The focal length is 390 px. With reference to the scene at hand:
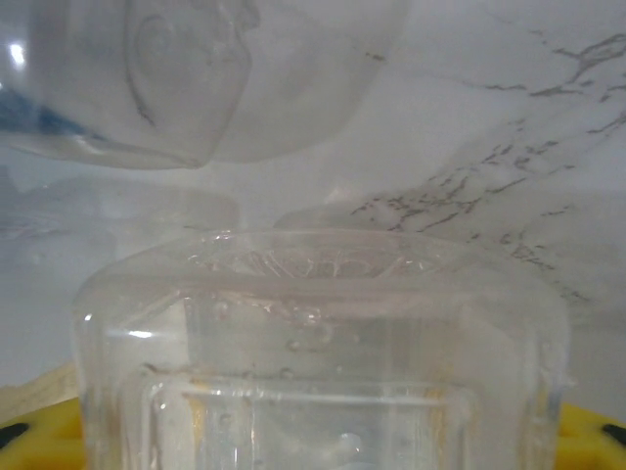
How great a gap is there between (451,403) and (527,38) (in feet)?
0.259

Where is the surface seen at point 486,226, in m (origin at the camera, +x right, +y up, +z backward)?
(0.041, 0.003, -0.090)

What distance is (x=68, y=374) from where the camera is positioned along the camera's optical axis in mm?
119

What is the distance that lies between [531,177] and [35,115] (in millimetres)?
132

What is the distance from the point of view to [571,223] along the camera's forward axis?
8.6 cm

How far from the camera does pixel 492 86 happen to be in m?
0.086

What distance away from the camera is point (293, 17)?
0.308ft

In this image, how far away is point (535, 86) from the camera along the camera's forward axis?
3.32 inches

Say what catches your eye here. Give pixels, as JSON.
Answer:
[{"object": "clear bottle", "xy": [323, 343]}]

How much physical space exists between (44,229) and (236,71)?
7.6 cm

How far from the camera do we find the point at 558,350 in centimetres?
8.8

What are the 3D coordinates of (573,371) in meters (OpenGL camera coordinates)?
(0.061, -0.031, -0.089)

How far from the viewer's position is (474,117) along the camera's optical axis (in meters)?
0.088

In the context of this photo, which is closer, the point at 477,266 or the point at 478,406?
the point at 478,406

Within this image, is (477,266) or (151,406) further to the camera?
(477,266)

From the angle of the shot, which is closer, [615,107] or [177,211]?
[615,107]

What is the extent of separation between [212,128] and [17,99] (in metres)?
0.058

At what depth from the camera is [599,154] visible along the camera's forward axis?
0.273ft
